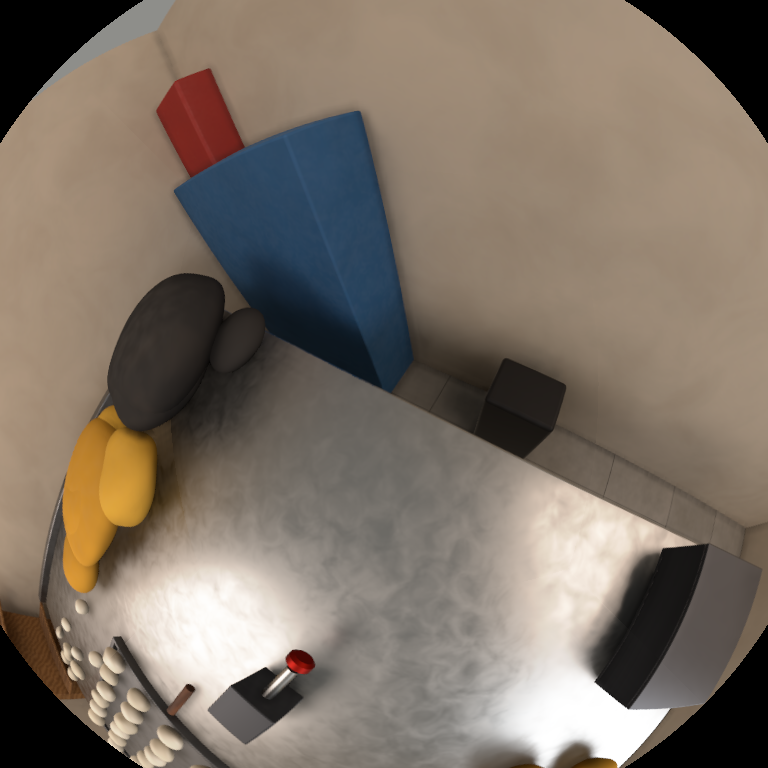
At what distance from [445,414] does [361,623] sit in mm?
1157

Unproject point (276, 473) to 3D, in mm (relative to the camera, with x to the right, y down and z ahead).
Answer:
(-261, 217, 604)

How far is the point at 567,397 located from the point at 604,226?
81.5 cm

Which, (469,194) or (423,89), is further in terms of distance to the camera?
(469,194)

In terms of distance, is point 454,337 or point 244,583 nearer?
point 244,583

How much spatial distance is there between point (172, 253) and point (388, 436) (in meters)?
1.481

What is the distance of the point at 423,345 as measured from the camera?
1.461 metres

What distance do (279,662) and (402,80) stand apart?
1.451m

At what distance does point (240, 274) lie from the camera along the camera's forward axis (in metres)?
1.286

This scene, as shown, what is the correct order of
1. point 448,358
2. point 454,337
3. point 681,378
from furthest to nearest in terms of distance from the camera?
point 448,358
point 454,337
point 681,378

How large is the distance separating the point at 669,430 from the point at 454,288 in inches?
46.04

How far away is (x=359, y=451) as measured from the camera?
1.960 ft

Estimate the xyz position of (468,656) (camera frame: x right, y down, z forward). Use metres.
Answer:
(0.166, 0.534, 0.325)

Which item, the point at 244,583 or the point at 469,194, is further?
the point at 469,194

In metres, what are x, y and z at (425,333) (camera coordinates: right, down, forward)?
(0.210, -0.256, 1.357)

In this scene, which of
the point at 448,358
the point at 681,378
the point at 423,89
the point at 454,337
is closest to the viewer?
the point at 423,89

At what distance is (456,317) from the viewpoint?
3.680 ft

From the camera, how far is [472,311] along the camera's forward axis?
1034 millimetres

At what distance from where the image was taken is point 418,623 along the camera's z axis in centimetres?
38.5

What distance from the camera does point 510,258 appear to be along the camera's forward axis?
731 mm

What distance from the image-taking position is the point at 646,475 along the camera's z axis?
98.0 cm

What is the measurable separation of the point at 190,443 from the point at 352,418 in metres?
0.550

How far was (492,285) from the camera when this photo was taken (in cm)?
86.6
